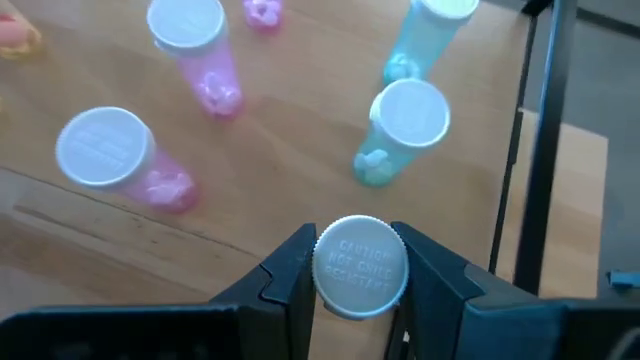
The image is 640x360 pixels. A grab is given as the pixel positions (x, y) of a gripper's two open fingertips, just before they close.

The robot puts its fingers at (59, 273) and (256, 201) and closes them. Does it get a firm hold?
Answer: No

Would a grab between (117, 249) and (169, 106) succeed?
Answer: Yes

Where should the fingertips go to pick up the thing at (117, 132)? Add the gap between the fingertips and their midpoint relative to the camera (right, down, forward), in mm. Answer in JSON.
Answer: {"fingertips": [[103, 226], [184, 125]], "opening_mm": 49, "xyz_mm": [-72, -3, 128]}

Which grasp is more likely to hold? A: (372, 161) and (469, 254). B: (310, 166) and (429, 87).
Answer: B

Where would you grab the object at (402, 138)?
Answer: [[342, 110], [436, 179]]

